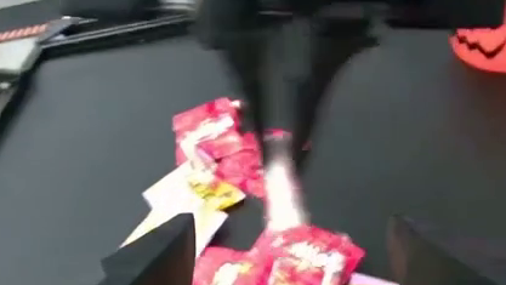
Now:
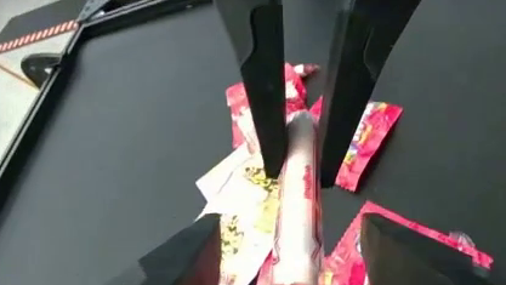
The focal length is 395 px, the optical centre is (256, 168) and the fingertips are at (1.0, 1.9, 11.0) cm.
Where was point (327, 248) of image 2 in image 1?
[244, 244]
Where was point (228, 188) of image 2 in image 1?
[171, 198]
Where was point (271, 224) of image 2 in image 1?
[206, 228]
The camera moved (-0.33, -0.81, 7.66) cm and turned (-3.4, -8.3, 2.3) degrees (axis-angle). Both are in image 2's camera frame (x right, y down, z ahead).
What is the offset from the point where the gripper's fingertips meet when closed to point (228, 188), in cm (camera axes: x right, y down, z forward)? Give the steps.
Same point in image 1: (171, 198)
Lens distortion: small
Corrected for the turn = (171, 198) rotated by (3.4, 8.3, -2.3) degrees = (230, 176)
Shift in y = 176 - 188 = -12 px
Pixels from centre = 176 - 168 = 8 px
Depth = (focal length * move down - pixels from centre * move ahead) / shift = (395 * (-0.81) - 8 * 7.66) / (-12) = (-319.95 - 61.28) / (-12) = -381.23 / (-12) = 31.8 cm
Right of the camera = (x - centre x) * depth / focal length = (228 - 256) * 31.8 / 395 = -2.3 cm
Down from the camera = (y - centre y) * depth / focal length = (188 - 168) * 31.8 / 395 = 1.6 cm
Offset = (right, down, depth) - fingertips = (-2.3, 1.6, 31.8) - (1.0, 1.9, 11.0) = (-3.3, -0.3, 20.8) cm
Between the fingers? no
